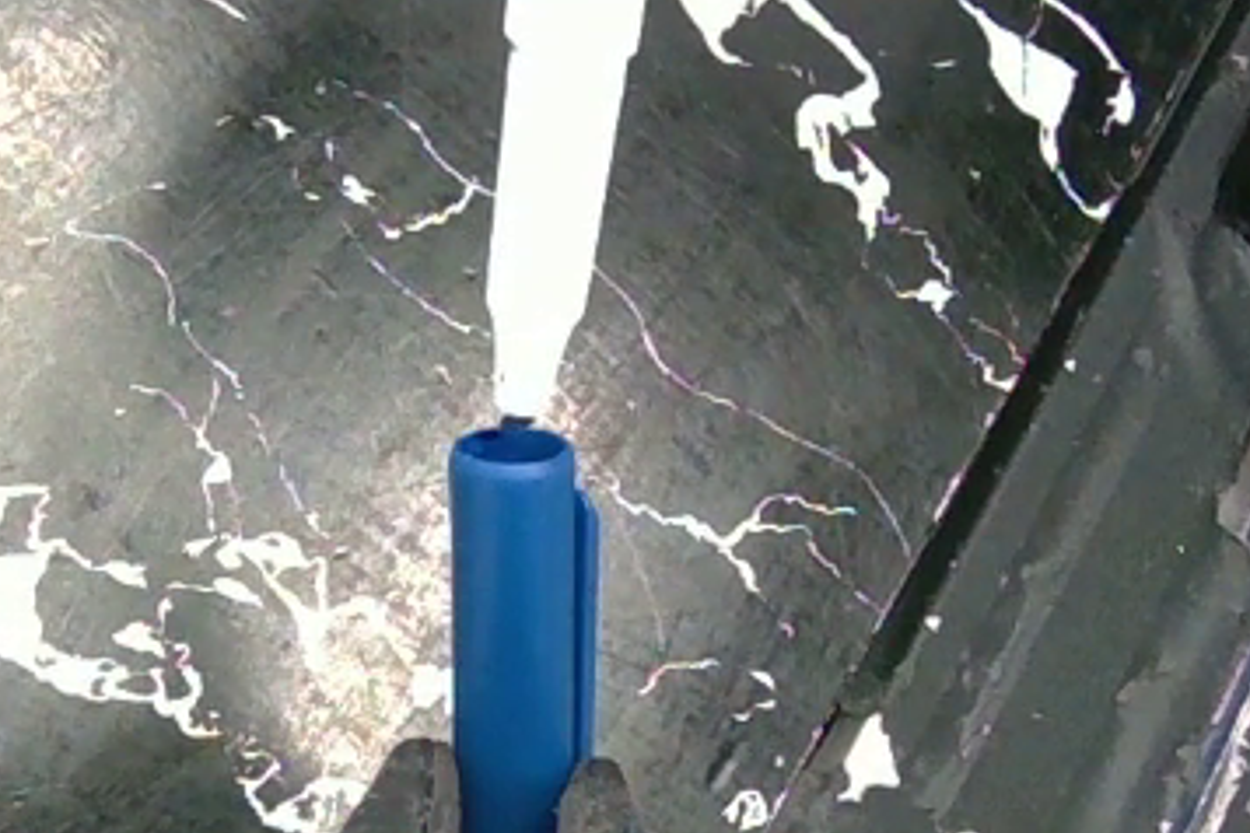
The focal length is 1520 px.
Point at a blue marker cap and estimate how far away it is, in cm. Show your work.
Location: (519, 628)
Edges: (451, 648), (595, 646)
Apparent size = √((595 − 451)² + (648 − 646)²) = 144 px
Actual size ≈ 1.3 cm
Distance = focal length × actual size / apparent size = 1520 × 1.3 / 144 = 13.7 cm
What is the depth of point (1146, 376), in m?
0.26
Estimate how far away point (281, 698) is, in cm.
20.2
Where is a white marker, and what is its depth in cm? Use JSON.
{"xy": [575, 1], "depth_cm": 10.8}
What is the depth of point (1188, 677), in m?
0.26
